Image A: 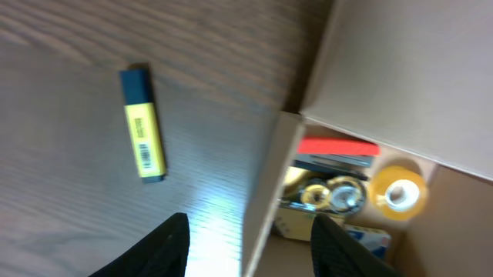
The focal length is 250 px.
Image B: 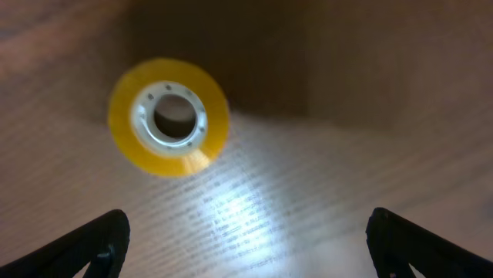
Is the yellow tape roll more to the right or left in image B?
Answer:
Left.
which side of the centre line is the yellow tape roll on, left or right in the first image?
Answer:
Right.
